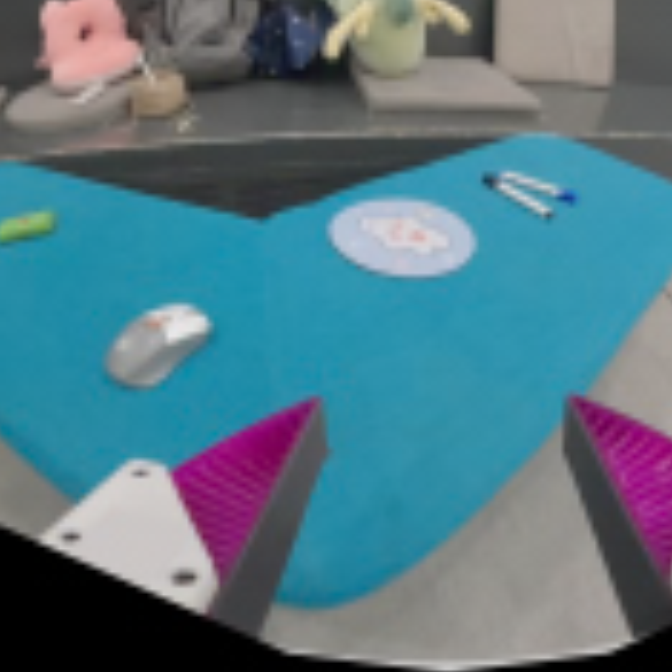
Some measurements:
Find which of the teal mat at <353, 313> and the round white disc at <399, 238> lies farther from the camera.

round white disc

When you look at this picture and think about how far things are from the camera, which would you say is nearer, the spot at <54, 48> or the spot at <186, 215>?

spot at <186, 215>

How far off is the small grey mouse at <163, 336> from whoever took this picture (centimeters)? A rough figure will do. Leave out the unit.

49

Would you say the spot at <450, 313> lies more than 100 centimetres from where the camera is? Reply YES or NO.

NO.

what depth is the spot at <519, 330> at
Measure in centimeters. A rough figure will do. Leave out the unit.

53

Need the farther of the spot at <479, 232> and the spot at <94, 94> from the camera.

spot at <94, 94>

